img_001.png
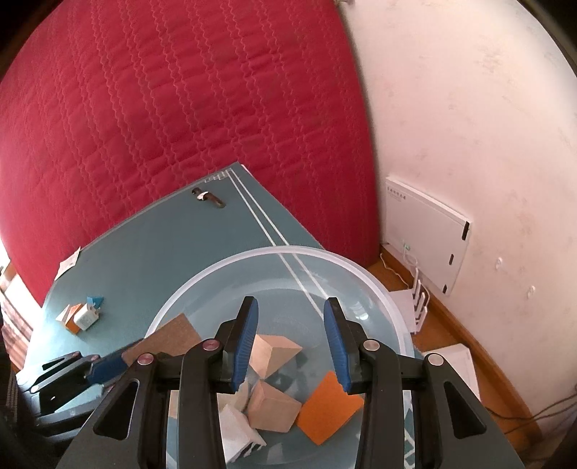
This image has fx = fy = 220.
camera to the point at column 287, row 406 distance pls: Looking through the camera, the point at column 287, row 406 is about 12.3 cm away.
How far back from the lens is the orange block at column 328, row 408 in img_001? The estimated depth of the orange block at column 328, row 408 in img_001 from the camera is 10.9 cm.
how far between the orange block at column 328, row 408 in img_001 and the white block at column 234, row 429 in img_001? Measured point to point, the orange block at column 328, row 408 in img_001 and the white block at column 234, row 429 in img_001 are 5.9 cm apart.
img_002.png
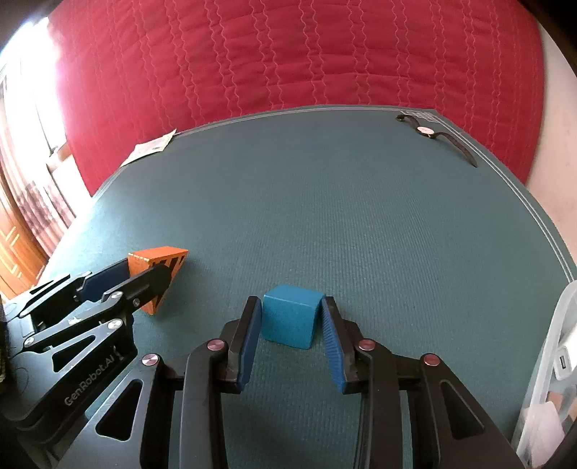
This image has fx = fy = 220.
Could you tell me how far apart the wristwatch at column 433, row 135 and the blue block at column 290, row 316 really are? distance from the wristwatch at column 433, row 135 to the blue block at column 290, row 316 is roughly 34.2 cm
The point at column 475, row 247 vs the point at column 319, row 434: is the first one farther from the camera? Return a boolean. True
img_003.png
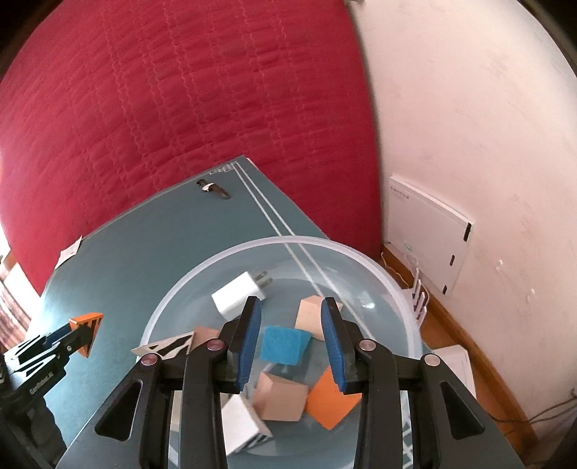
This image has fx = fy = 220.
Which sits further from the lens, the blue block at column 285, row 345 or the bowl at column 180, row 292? Seen from the camera, of the bowl at column 180, row 292 and the blue block at column 285, row 345 the further one is the bowl.
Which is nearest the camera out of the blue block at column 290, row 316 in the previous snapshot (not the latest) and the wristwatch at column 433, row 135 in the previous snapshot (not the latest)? Checking the blue block at column 290, row 316 in the previous snapshot (not the latest) against the wristwatch at column 433, row 135 in the previous snapshot (not the latest), the one with less depth is the blue block.
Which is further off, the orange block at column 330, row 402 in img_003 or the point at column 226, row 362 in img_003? Checking the orange block at column 330, row 402 in img_003 against the point at column 226, row 362 in img_003, the farther from the camera turns out to be the orange block at column 330, row 402 in img_003.
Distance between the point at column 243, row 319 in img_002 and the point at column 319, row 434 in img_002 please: Measured in 3D, the distance from the point at column 243, row 319 in img_002 to the point at column 319, row 434 in img_002 is 7.2 cm.
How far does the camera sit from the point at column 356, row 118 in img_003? The distance between the lens and the point at column 356, row 118 in img_003 is 68.2 cm.
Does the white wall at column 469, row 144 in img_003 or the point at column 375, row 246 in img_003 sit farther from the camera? Of the white wall at column 469, row 144 in img_003 and the point at column 375, row 246 in img_003, the one farther from the camera is the point at column 375, row 246 in img_003.
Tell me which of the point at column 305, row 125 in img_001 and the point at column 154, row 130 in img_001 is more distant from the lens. Given the point at column 305, row 125 in img_001 and the point at column 154, row 130 in img_001, the farther one from the lens is the point at column 305, row 125 in img_001.
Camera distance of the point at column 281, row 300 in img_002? Looking through the camera, the point at column 281, row 300 in img_002 is about 11.6 cm away.
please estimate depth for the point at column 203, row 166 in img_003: The distance from the camera to the point at column 203, row 166 in img_003 comes out to 61.6 cm.
